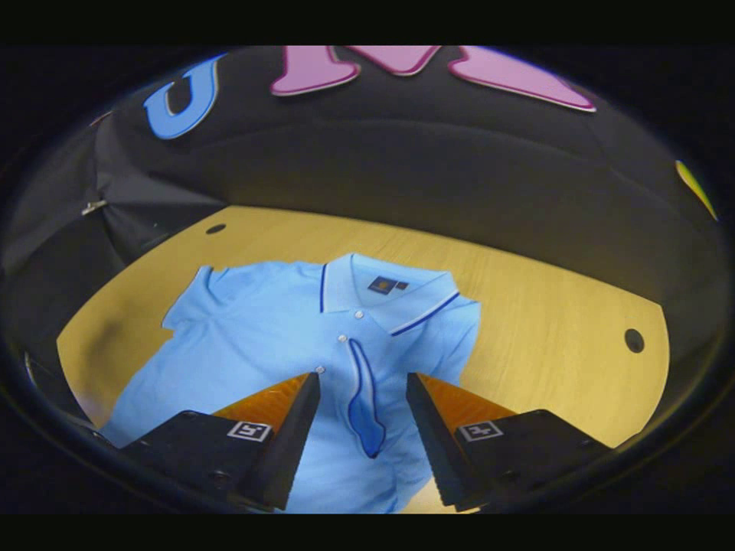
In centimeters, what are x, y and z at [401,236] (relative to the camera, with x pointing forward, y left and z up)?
(39.5, -5.9, 7.8)

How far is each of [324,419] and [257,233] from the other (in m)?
0.409

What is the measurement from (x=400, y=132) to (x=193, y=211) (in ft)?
2.100

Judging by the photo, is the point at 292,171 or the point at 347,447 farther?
the point at 292,171

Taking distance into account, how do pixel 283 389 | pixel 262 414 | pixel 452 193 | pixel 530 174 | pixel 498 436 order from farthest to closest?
pixel 452 193, pixel 530 174, pixel 283 389, pixel 262 414, pixel 498 436

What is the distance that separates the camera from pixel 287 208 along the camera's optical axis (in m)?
0.482

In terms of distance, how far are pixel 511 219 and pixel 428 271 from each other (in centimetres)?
15.9

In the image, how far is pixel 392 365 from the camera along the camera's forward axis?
21.6cm

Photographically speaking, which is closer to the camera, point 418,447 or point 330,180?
point 418,447

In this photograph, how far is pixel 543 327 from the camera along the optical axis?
0.240 meters

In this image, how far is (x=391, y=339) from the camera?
0.782 ft

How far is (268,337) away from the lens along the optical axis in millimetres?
248

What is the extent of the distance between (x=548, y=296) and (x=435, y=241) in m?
0.228

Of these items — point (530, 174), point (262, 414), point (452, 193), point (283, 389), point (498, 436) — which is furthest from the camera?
point (452, 193)

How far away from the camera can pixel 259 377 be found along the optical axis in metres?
0.206

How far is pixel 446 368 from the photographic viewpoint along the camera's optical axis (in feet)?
0.685

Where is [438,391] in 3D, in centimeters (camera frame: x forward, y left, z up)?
(11.3, -4.2, -7.5)

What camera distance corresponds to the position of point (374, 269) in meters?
0.322

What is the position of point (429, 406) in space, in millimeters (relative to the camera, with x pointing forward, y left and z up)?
(98, -33, -76)

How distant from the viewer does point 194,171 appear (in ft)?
1.343

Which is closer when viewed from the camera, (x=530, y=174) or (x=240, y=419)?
(x=240, y=419)

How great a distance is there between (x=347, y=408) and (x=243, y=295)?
0.751 feet

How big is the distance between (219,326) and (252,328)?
0.182 ft
